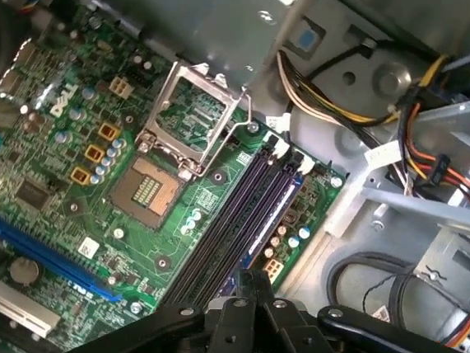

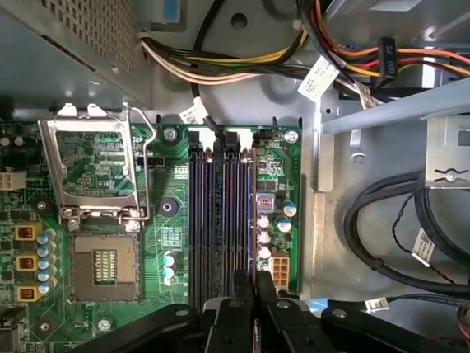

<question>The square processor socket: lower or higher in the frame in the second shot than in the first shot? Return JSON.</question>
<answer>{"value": "lower"}</answer>
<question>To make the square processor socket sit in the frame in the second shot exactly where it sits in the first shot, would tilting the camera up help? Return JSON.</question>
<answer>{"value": "no"}</answer>
